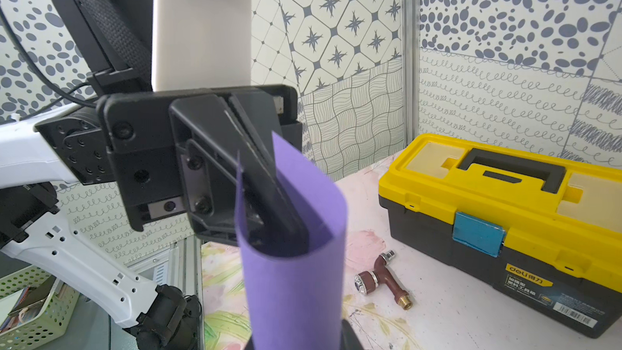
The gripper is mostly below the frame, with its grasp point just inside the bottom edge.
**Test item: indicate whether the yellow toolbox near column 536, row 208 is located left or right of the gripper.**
right

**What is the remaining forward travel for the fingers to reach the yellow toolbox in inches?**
9.8

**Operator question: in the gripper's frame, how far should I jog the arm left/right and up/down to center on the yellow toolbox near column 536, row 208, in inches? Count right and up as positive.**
(12.7, -3.9)

